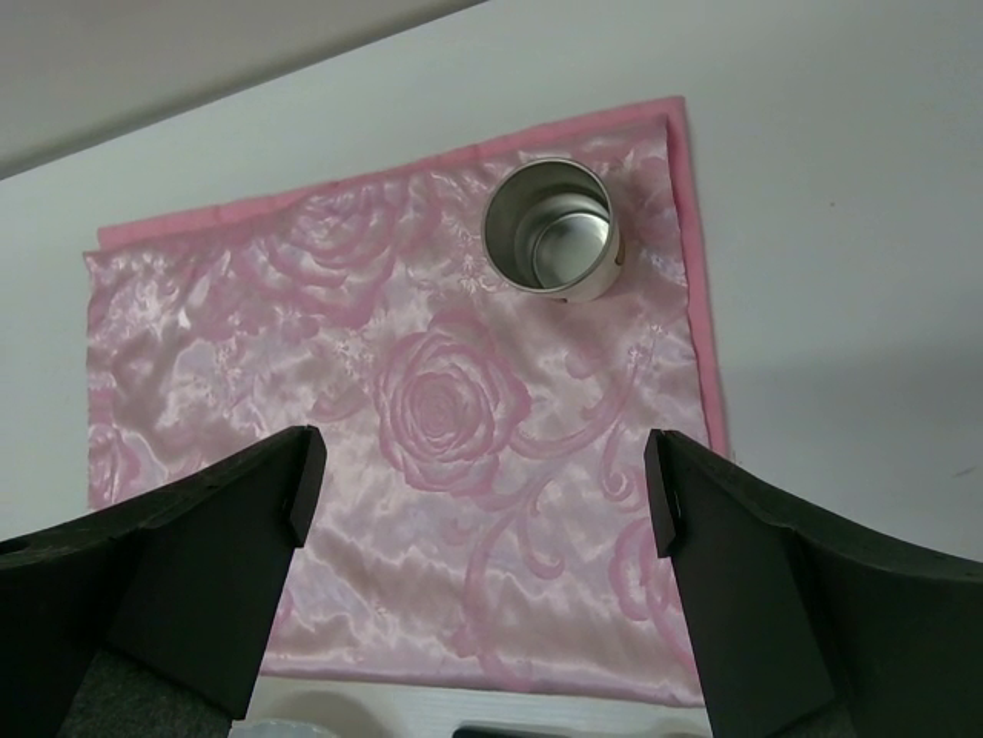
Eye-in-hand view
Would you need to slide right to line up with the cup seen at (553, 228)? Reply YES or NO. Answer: YES.
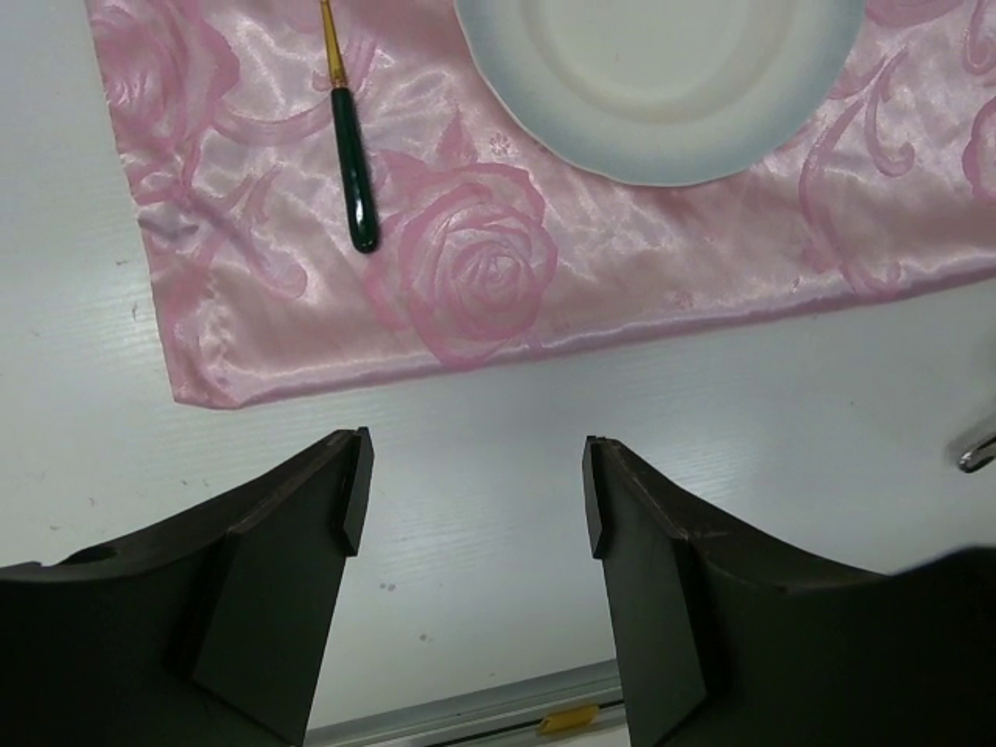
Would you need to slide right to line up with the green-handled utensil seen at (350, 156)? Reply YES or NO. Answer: NO.
